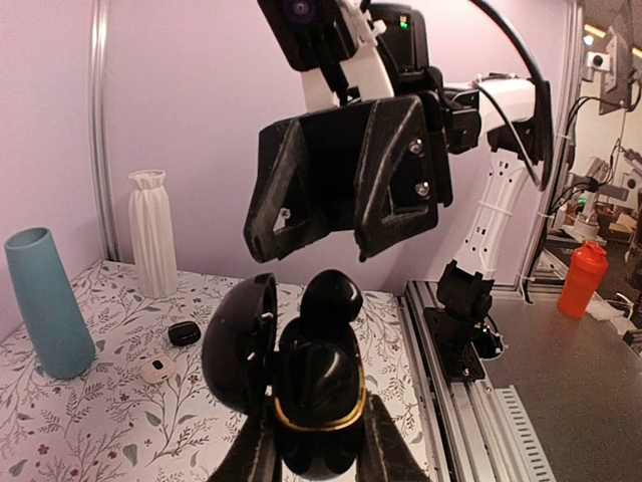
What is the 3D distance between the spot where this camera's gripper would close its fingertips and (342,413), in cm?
3.0

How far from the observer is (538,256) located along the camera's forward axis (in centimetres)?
68.7

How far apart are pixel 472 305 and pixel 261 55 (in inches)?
22.94

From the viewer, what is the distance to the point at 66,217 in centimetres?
60.1

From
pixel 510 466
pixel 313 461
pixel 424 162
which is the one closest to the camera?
pixel 313 461

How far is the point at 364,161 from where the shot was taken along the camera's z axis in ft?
0.405

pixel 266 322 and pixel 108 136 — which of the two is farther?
pixel 108 136

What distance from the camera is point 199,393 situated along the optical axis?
42.0 cm

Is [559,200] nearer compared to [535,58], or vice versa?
[535,58]

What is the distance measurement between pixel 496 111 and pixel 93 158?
2.612 feet

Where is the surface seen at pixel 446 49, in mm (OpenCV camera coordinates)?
(250, -361, 563)

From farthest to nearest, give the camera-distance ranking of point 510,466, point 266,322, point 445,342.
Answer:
point 445,342, point 510,466, point 266,322

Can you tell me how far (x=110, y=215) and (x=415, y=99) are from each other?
0.813 meters

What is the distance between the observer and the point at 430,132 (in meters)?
0.163

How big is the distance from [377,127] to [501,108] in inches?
11.27

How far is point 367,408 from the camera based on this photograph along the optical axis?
81mm

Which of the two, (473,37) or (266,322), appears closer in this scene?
(266,322)

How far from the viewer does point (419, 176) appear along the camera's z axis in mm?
151

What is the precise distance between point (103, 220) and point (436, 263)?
798 mm

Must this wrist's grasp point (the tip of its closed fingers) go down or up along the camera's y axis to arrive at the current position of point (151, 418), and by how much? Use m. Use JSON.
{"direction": "down", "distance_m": 0.183}

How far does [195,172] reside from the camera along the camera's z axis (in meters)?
0.694

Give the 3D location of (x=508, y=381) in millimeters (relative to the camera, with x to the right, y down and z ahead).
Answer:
(307, 233, 460)

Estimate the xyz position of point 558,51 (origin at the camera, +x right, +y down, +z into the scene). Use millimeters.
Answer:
(512, -393, 530)

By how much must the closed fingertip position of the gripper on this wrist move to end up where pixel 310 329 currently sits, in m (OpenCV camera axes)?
(-0.002, -0.026, 0.000)

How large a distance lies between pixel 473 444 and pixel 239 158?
0.647 meters

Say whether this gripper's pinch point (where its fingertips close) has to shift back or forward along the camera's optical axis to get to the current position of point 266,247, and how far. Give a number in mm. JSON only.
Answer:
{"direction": "forward", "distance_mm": 36}

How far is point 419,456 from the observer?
345 millimetres
